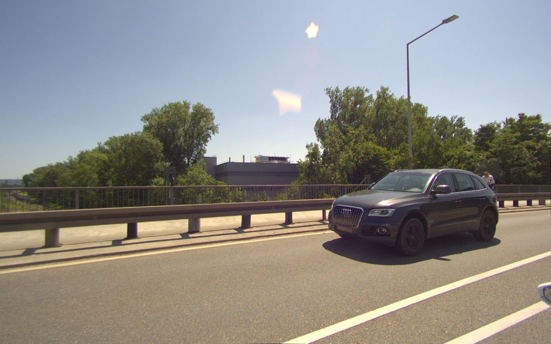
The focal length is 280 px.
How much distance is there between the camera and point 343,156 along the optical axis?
146ft

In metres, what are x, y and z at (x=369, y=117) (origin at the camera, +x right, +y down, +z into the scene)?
(20.37, -12.18, 62.87)

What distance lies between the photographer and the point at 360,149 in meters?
47.5

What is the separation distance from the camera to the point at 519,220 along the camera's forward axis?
9.44 metres

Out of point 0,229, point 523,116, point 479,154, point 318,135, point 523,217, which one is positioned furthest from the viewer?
point 318,135

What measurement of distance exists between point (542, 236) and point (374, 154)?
1890 inches

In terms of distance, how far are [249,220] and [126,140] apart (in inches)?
3209

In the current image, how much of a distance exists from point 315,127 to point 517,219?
6984cm

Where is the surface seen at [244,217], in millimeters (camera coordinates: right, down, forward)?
(-860, 1078, 7347)

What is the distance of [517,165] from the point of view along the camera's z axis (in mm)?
28152

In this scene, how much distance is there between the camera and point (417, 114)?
68100 mm

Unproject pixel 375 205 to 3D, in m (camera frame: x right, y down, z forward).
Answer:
(1.94, 0.60, 5.58)

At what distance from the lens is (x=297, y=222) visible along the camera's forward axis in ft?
26.2

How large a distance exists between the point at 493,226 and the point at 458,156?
3761 centimetres

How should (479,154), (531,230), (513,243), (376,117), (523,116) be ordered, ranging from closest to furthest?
1. (513,243)
2. (531,230)
3. (479,154)
4. (523,116)
5. (376,117)

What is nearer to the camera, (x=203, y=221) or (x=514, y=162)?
(x=203, y=221)

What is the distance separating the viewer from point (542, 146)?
2875 cm

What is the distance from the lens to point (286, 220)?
26.1ft

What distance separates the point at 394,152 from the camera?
47036 mm

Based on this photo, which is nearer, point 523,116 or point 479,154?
point 479,154

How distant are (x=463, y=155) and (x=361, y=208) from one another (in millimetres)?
40456

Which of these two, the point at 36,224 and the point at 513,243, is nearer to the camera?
the point at 36,224

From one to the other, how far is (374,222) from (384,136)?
243ft
